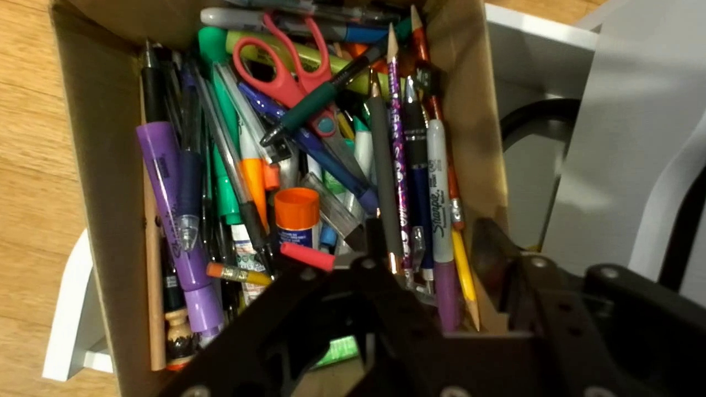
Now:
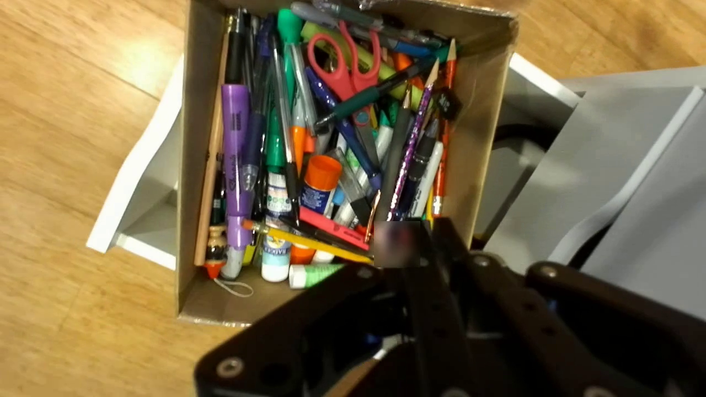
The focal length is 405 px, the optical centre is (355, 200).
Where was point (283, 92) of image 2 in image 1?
[220, 122]
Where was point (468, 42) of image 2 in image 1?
[432, 4]
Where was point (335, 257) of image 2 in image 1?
hidden
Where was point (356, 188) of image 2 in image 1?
[347, 218]
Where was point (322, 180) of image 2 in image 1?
[295, 215]
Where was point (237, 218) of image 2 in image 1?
[195, 293]
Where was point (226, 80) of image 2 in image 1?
[147, 126]
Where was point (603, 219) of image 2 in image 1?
[698, 156]
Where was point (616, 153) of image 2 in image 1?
[678, 61]
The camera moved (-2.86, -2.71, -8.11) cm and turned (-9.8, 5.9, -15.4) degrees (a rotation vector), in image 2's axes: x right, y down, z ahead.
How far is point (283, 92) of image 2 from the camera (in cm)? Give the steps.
Match in image 1: (220, 122)
Lens distortion: small
Corrected for the turn = (220, 122) rotated by (9.8, -5.9, 15.4) degrees = (201, 0)
Shift in y = 0 − 92 = -92 px
Pixels from centre = 0 − 200 = -200 px
Depth = (focal length × move down − pixels from centre × move ahead) / shift = (405 × (-2.71) − (-200) × (-8.11)) / (-92) = (-1097.55 − 1622) / (-92) = -2719.55 / (-92) = 29.6 cm
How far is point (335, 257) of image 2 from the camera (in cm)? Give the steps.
Match in image 1: hidden, so can't triangulate
Depth by eye ≈ 35.3 cm
